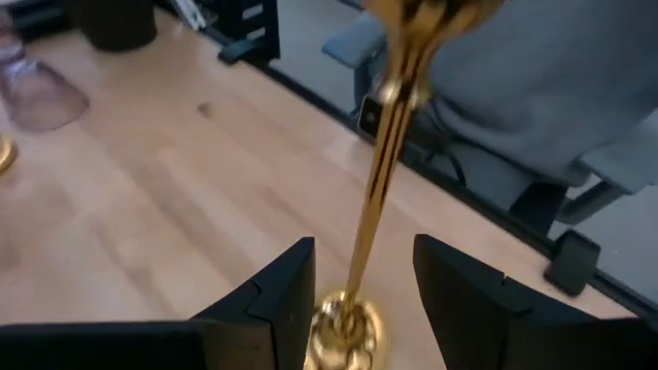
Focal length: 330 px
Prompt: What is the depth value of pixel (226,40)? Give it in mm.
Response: Approximately 451 mm.

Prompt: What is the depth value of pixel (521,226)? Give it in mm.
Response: Approximately 282 mm.

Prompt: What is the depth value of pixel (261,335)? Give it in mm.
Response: Approximately 53 mm.

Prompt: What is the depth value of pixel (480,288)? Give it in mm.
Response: Approximately 68 mm.

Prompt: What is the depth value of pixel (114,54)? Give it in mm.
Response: Approximately 425 mm.

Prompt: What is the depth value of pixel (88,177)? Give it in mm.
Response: Approximately 301 mm.

